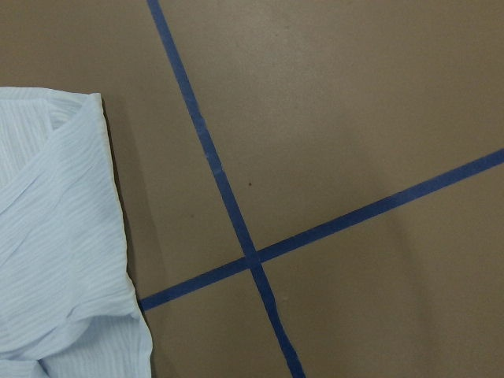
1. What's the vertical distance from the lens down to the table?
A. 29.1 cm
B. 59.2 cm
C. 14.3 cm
A
